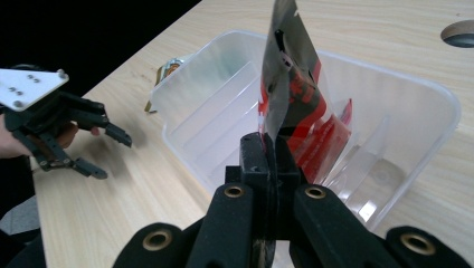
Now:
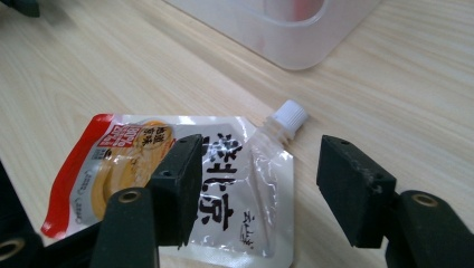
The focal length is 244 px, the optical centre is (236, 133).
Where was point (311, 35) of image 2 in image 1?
out of view
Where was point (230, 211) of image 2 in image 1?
out of view
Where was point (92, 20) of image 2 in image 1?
[139, 175]
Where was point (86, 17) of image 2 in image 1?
[135, 170]
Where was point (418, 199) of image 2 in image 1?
on the gripper
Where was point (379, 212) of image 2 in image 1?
on the gripper
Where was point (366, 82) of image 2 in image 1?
out of view
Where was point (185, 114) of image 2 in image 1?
out of view
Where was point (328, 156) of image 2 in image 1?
on the gripper
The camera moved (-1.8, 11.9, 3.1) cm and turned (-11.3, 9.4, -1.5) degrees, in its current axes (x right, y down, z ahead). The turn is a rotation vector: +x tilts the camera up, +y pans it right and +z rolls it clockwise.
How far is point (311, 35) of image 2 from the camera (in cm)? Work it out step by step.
Same point in image 1: out of view, so can't triangulate
Depth by eye ≈ 14.1 cm
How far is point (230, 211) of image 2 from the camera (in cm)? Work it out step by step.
Same point in image 1: out of view, so can't triangulate
Depth by eye ≈ 13.7 cm
